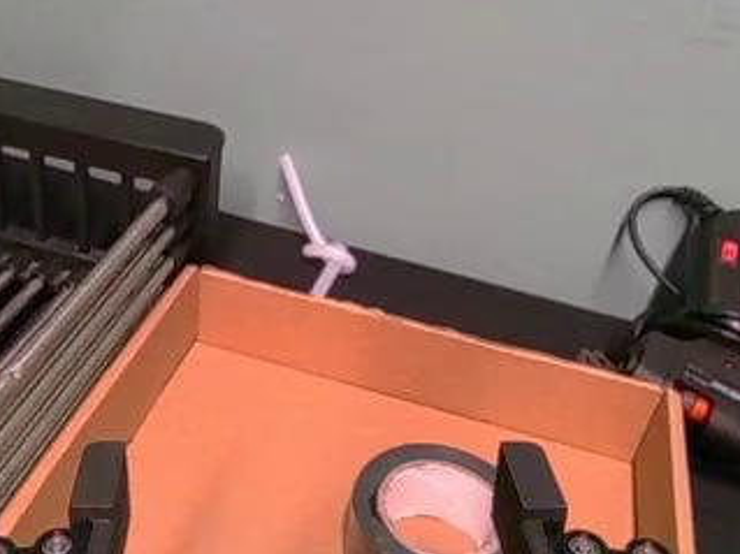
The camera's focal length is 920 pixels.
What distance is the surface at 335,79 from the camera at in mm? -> That's 452 millimeters.
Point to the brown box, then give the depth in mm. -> 230,436, 369 millimeters
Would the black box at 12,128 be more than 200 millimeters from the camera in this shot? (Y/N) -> Y
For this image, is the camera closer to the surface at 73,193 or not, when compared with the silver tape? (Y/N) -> N
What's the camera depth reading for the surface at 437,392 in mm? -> Around 392 millimeters.
